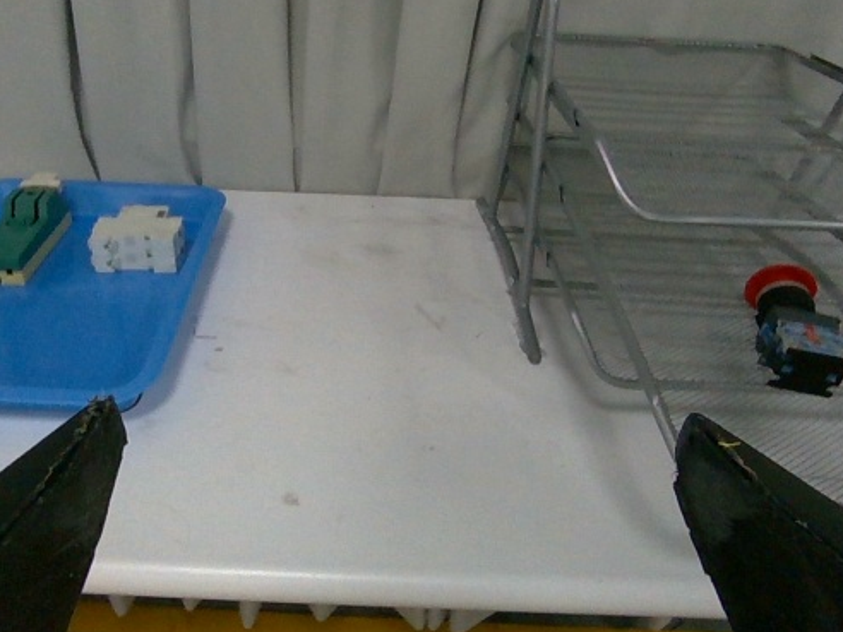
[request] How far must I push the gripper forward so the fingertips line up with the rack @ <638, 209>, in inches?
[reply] ~10.9 inches
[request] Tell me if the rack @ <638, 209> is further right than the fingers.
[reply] Yes
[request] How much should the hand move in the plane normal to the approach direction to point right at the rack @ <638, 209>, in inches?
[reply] 6.7 inches to the right, then 3.9 inches down
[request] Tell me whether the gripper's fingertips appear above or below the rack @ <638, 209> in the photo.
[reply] Below
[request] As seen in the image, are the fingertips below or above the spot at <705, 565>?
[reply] Above
